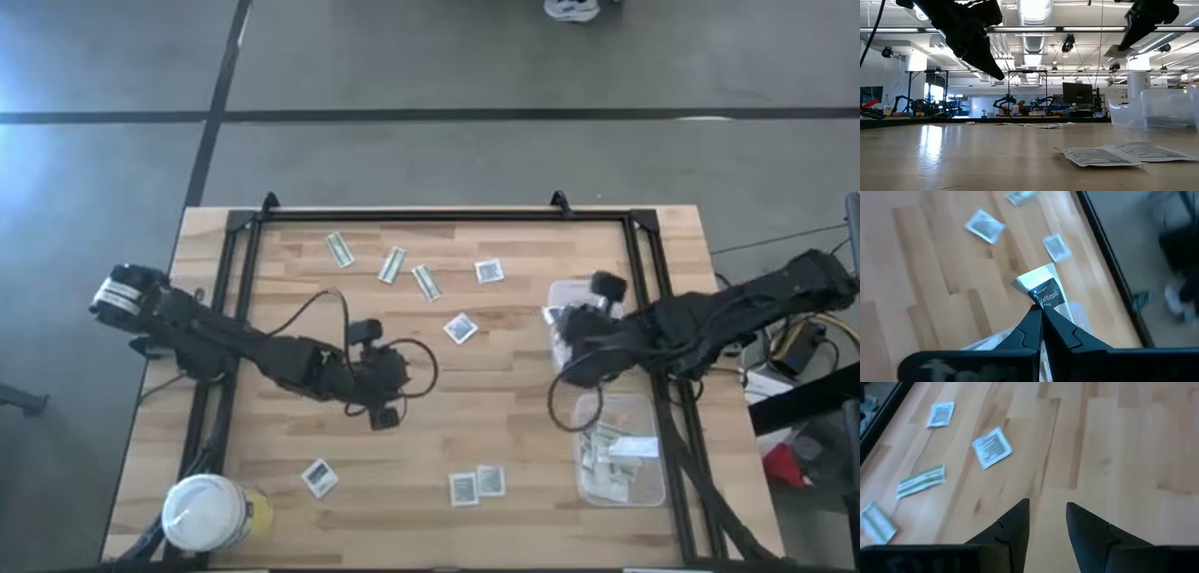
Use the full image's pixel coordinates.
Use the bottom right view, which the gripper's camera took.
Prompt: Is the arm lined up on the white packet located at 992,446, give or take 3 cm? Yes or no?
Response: no

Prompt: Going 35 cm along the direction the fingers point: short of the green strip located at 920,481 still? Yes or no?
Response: no

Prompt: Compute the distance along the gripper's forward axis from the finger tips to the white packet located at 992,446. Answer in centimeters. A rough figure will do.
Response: 17 cm ahead.

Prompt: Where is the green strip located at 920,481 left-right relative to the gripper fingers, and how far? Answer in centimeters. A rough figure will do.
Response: Maybe 19 cm left.

